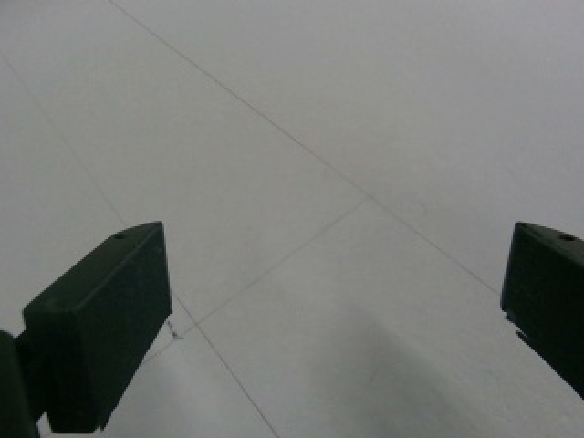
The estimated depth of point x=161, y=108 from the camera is 233 mm.
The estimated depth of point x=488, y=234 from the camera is 166 mm.
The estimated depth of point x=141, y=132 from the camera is 221 mm.
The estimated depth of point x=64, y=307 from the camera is 61 mm.
